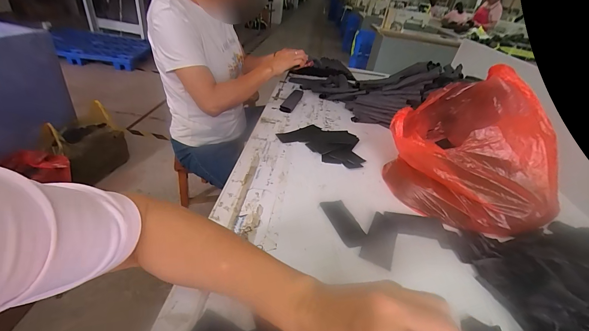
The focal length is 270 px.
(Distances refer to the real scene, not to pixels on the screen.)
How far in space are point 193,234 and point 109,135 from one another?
5.817ft

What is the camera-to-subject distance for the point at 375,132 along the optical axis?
88.8cm

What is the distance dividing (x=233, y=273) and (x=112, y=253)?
9.9cm

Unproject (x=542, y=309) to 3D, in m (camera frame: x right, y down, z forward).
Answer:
(0.369, 0.214, 0.401)

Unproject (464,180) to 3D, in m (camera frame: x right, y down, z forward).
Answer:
(0.335, 0.030, 0.534)

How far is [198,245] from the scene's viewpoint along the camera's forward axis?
251mm

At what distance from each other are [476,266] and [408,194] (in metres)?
0.183

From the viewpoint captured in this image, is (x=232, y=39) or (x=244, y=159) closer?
(x=244, y=159)

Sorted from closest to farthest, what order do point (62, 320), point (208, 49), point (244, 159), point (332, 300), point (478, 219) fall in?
point (332, 300) < point (478, 219) < point (244, 159) < point (208, 49) < point (62, 320)

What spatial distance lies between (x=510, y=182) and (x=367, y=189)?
26.8 centimetres

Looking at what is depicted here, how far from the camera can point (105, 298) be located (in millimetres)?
1089

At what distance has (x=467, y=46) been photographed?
4.582 ft

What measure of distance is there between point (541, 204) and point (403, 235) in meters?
0.255

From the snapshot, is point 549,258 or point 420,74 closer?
point 549,258

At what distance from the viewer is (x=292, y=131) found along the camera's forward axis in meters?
0.821

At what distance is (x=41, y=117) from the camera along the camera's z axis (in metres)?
1.413

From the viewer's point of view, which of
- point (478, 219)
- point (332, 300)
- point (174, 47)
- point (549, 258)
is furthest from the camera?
point (174, 47)

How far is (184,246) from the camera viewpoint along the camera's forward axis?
24.9cm

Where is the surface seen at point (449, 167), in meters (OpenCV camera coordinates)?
(0.307, 0.003, 0.537)

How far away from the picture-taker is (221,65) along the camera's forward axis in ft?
3.020

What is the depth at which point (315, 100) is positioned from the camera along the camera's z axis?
106.1cm

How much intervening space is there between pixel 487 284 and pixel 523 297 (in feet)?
0.154

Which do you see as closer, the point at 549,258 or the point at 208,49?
the point at 549,258
